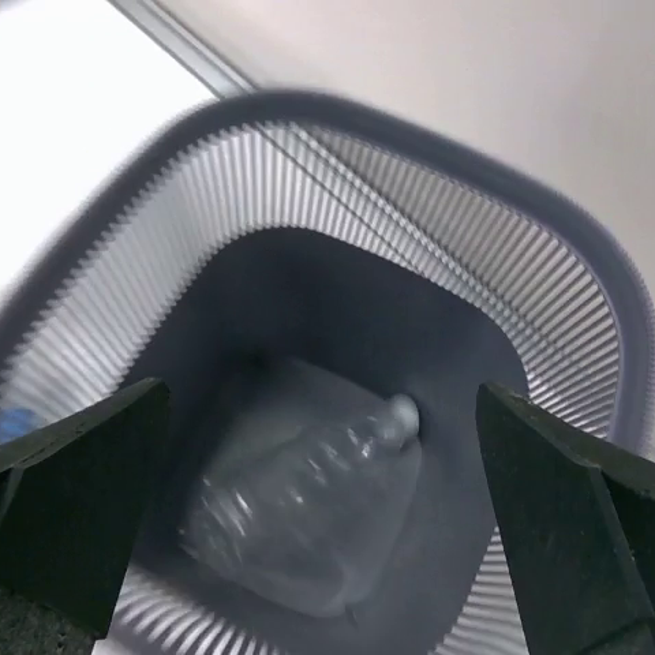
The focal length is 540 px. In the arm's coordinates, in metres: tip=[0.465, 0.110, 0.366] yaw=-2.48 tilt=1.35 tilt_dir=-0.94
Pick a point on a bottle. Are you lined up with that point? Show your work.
Bottle: at (299, 526)
Spot straight below the gripper: (276, 528)
Error right in the image: about 0.019 m
Error up in the image: about 0.003 m
Image right, in the arm's axes = (cos(yaw), sin(yaw)) = (cos(-2.48), sin(-2.48)) = (-0.789, -0.614)
Image up, in the arm's axes = (-sin(yaw), cos(yaw)) = (0.614, -0.789)
Move = error right * image right + error up * image up = 0.019 * (-0.789, -0.614) + 0.003 * (0.614, -0.789) = (-0.013, -0.014) m
Target = tip + move = (0.465, 0.110) + (-0.013, -0.014) = (0.452, 0.096) m
Length of the move = sqrt((-0.013)^2 + (-0.014)^2) = 0.019 m
Lined up (within 0.02 m)? 0.019 < 0.02, so yes
